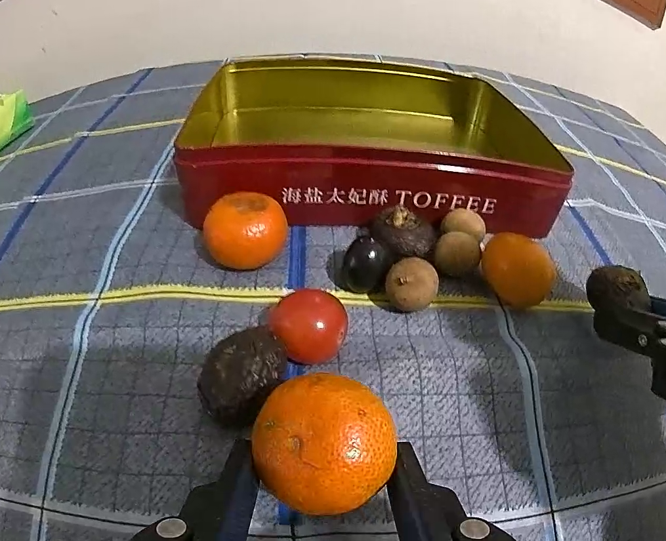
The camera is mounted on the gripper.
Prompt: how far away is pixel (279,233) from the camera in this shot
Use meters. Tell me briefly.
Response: In this image, the depth of pixel (279,233) is roughly 0.190 meters.

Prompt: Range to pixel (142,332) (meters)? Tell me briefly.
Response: From the lens, pixel (142,332) is about 0.169 meters away.

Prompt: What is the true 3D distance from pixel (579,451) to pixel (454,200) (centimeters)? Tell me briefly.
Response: Measured point to point, pixel (579,451) and pixel (454,200) are 14.6 centimeters apart.

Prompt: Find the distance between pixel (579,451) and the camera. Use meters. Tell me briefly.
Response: The range from the camera to pixel (579,451) is 0.140 meters.

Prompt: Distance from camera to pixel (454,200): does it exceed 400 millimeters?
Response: No

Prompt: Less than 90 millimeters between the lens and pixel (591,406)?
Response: No

